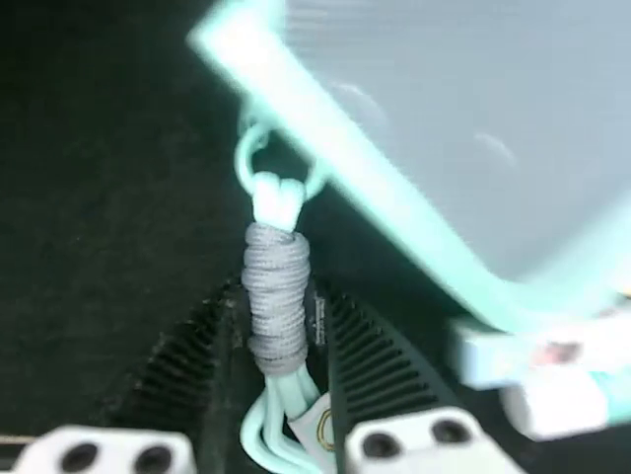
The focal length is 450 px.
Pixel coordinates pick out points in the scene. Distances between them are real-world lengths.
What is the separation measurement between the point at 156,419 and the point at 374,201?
7.1 cm

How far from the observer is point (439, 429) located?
0.079 m

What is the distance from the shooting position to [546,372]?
0.139m

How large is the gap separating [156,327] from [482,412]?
0.116 meters

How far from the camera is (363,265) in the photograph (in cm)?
13.7

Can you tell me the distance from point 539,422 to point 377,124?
0.354ft

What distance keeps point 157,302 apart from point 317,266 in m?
0.049

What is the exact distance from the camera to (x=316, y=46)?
11.6cm

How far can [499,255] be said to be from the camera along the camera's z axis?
142 mm

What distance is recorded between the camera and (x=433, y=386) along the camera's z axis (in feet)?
0.291

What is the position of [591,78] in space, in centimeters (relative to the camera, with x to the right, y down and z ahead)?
(8.1, -4.4, 12.8)

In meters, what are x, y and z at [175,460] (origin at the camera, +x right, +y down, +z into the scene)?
(-0.021, 0.036, 0.071)

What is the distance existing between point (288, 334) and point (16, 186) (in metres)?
0.082

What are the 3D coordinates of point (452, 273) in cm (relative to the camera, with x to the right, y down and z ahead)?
(4.3, 1.2, 13.5)

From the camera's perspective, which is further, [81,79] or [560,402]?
[560,402]

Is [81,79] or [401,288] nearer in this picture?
[81,79]

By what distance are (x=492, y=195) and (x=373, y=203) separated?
0.043 metres

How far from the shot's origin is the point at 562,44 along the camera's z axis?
4.85 inches

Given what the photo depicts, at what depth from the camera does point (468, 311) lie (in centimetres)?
14.6

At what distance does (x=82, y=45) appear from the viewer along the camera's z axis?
109mm
